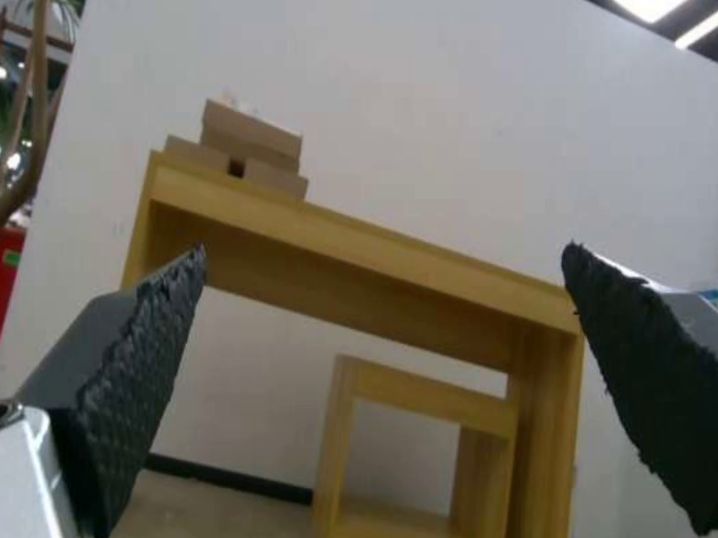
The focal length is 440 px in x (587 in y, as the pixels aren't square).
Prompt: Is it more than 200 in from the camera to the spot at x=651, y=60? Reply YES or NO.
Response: NO

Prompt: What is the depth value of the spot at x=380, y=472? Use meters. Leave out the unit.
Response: 1.812

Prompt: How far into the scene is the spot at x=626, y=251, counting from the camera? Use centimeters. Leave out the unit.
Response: 218.2

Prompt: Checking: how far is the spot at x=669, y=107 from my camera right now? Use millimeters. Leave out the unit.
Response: 2322

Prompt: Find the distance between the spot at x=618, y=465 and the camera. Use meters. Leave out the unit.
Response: 2.074

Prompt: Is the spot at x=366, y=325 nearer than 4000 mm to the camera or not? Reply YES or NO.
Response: YES

